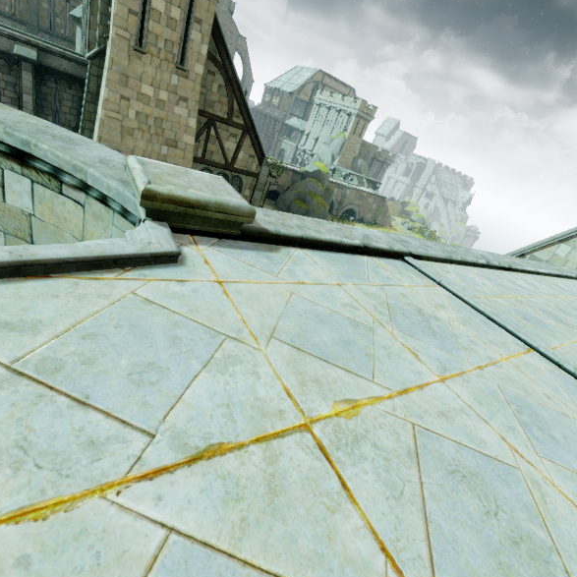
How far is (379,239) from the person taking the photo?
15.1 feet

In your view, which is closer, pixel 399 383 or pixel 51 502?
pixel 51 502

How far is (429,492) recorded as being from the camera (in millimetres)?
1399

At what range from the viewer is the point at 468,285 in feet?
15.0

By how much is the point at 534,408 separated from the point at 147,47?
53.6 feet

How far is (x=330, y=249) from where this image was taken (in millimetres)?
3781

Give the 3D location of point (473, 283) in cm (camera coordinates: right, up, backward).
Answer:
(283, 8, -477)

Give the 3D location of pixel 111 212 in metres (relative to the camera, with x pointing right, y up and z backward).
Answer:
(-1.79, 0.77, -3.21)

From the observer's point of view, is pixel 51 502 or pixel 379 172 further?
pixel 379 172

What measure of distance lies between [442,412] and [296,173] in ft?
139

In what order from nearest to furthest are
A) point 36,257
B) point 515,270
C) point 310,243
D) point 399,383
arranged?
point 36,257
point 399,383
point 310,243
point 515,270

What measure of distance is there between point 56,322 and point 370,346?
6.13 feet

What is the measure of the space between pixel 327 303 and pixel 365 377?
821 millimetres

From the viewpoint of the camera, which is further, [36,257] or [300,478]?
[36,257]

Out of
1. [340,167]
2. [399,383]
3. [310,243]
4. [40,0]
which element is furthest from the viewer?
[340,167]

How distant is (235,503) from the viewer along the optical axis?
110 centimetres

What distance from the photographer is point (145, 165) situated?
280 cm

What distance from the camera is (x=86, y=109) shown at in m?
13.8

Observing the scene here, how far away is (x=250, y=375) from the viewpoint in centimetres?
163

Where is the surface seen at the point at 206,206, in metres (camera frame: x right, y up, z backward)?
(-0.69, 0.69, -2.66)

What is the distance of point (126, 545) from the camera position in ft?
3.00

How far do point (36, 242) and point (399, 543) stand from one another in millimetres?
4589

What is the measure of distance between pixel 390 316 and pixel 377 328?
36cm
